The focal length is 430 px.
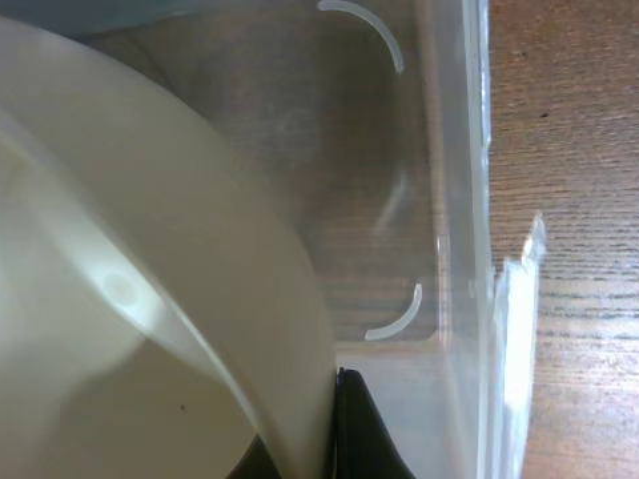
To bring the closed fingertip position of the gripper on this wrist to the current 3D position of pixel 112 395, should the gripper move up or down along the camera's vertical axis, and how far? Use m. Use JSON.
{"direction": "down", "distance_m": 0.024}

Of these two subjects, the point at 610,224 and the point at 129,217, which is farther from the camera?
the point at 610,224

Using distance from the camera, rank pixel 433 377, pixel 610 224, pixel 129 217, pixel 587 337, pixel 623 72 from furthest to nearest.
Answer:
pixel 433 377, pixel 587 337, pixel 610 224, pixel 623 72, pixel 129 217

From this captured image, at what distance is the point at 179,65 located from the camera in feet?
0.579

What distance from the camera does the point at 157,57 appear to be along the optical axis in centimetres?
17.7

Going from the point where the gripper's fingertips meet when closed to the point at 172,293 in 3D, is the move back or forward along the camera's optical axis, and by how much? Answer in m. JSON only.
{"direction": "back", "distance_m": 0.033}

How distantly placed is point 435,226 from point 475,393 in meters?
0.089

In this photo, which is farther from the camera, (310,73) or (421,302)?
(421,302)

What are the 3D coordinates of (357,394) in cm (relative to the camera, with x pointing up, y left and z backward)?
(-2.9, -0.7, -8.1)

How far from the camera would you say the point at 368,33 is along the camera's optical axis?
0.157 meters

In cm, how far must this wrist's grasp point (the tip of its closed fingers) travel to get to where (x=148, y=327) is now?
8.6

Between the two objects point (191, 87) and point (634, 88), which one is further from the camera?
point (191, 87)

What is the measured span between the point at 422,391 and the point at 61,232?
176 millimetres

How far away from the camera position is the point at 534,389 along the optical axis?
8.00 inches

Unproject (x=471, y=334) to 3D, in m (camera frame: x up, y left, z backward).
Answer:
(-0.043, -0.069, -0.198)

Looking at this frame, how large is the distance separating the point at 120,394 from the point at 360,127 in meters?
0.136

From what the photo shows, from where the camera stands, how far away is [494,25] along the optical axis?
0.485 ft

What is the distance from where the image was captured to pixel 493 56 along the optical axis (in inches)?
5.97

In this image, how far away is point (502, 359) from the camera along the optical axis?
20.0 centimetres

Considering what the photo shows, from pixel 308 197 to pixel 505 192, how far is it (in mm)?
80

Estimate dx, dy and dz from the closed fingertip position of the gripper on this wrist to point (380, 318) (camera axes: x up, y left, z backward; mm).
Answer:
(-3, -31, -110)

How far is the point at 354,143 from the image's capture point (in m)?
0.174

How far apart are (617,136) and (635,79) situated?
0.019 meters

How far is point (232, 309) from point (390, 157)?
0.120 metres

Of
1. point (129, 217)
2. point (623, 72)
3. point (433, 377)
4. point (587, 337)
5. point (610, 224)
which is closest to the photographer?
point (129, 217)

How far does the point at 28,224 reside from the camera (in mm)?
142

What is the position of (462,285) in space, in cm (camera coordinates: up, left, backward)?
(-2.0, -6.2, -18.9)
